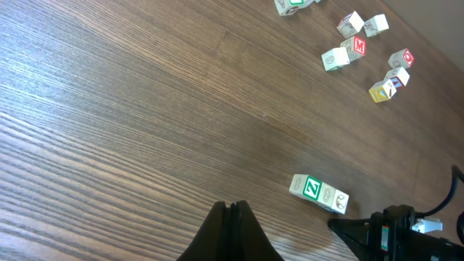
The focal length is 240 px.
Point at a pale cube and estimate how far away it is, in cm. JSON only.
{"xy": [375, 25], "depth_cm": 44.9}
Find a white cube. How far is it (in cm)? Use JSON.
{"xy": [350, 25], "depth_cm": 41.9}
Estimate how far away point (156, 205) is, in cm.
27.6
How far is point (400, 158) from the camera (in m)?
0.466
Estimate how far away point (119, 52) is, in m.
0.281
